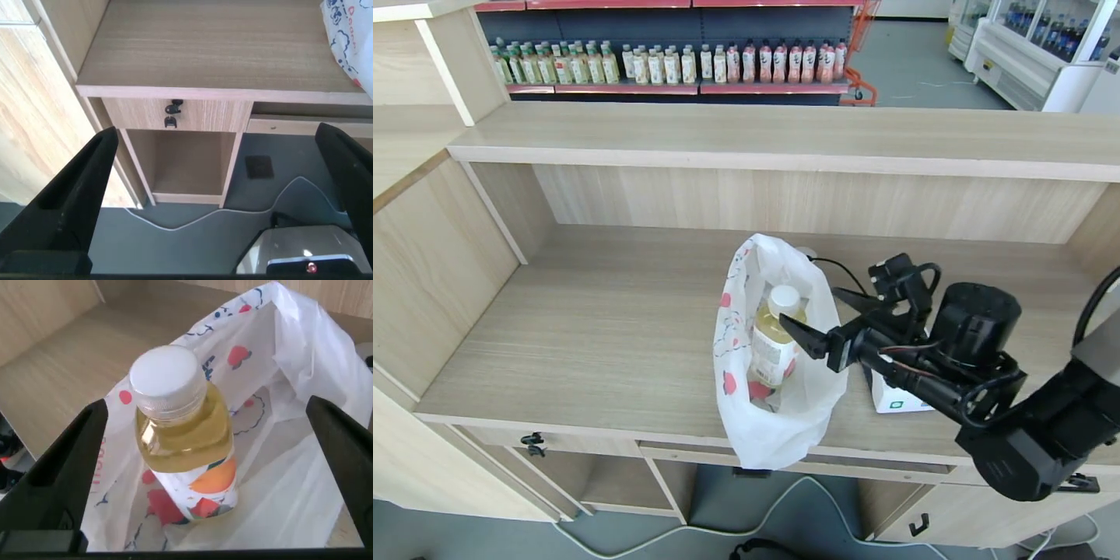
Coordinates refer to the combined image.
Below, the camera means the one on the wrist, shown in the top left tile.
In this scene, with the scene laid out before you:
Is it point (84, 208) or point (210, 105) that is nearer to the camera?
point (84, 208)

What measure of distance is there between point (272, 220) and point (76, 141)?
2.560ft

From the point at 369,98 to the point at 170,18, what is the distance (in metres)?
0.413

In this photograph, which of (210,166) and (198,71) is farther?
(210,166)

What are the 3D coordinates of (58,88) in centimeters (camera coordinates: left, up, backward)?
(22.2, 8.9, -45.7)

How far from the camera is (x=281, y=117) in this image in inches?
20.84

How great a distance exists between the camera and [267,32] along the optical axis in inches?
20.68

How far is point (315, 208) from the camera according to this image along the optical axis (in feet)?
3.358

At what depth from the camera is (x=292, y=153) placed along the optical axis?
1164 millimetres

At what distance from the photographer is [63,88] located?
1.503 feet

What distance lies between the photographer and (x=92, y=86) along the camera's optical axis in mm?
448

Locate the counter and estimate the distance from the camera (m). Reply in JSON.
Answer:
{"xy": [176, 46], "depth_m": 0.500}

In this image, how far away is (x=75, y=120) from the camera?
53.1cm

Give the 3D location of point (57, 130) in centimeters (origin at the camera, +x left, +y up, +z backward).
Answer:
(27.9, 1.8, -56.6)

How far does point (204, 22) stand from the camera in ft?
1.790

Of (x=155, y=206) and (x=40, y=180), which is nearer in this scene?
(x=40, y=180)

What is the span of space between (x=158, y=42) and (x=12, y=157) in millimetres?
487

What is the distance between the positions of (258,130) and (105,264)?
749mm
